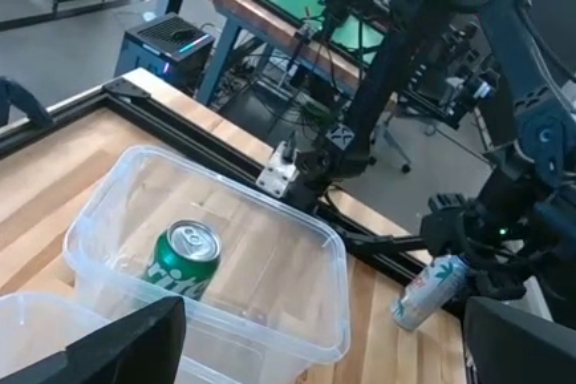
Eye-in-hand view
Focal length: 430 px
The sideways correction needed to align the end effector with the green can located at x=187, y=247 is 11.2 centimeters to the left.
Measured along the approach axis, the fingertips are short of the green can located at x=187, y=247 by 29.1 centimeters.
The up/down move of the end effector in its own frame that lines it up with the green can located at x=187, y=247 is 9.0 centimeters down.
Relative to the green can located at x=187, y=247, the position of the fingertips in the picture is lower.
